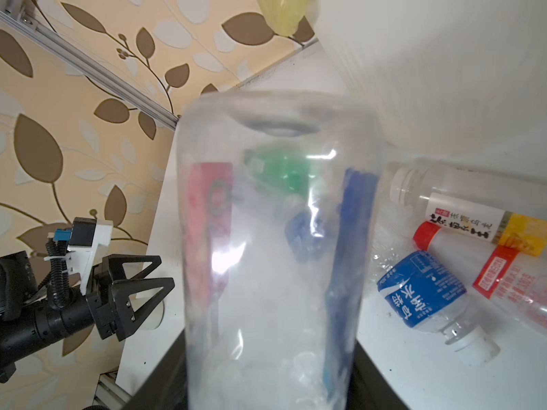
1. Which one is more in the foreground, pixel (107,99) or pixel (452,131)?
pixel (452,131)
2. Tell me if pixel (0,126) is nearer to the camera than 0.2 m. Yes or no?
no
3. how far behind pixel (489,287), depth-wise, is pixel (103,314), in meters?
0.082
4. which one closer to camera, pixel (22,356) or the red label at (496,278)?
red label at (496,278)
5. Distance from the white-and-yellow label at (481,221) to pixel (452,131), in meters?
0.088
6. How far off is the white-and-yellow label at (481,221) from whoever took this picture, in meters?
0.217
